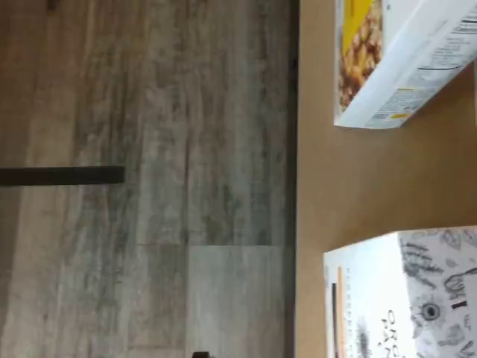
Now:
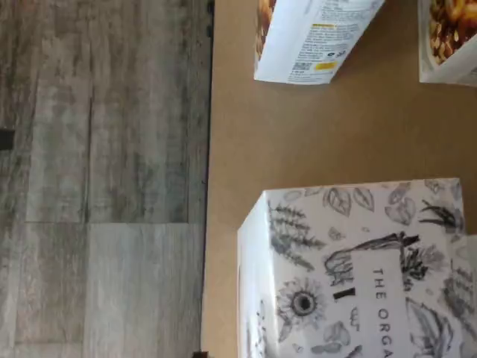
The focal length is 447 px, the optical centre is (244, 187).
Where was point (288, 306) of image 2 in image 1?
[419, 313]
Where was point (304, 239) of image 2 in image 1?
[428, 266]
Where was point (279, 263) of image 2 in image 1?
[411, 283]
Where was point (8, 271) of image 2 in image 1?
[122, 287]
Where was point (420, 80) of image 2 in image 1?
[475, 124]
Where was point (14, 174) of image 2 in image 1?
[126, 204]
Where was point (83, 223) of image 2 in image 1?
[183, 245]
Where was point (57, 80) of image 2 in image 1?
[159, 124]
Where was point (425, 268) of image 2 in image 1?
out of view
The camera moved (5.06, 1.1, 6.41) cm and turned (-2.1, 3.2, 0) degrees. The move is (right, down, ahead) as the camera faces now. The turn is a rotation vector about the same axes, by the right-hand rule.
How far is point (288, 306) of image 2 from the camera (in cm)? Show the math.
Same point in image 1: (419, 313)
Lens distortion: small
Without the rotation = (419, 313) rotated by (2.1, -3.2, 0) degrees = (389, 293)
Shift in x = 389 - 288 = 101 px
Pixels from centre = 389 - 244 = 145 px
Depth = (focal length × move right - pixels from centre × move ahead) / shift = (447 × 5.06 - 145 × 6.41) / 101 = (2261.82 - 929.45) / 101 = 1332.37 / 101 = 13.2 cm
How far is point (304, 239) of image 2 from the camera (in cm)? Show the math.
Same point in image 1: (428, 266)
Lens distortion: small
Without the rotation = (428, 266) rotated by (2.1, -3.2, 0) degrees = (398, 248)
Shift in x = 398 - 304 = 94 px
Pixels from centre = 398 - 244 = 154 px
Depth = (focal length × move right - pixels from centre × move ahead) / shift = (447 × 5.06 - 154 × 6.41) / 94 = (2261.82 - 987.14) / 94 = 1274.68 / 94 = 13.6 cm
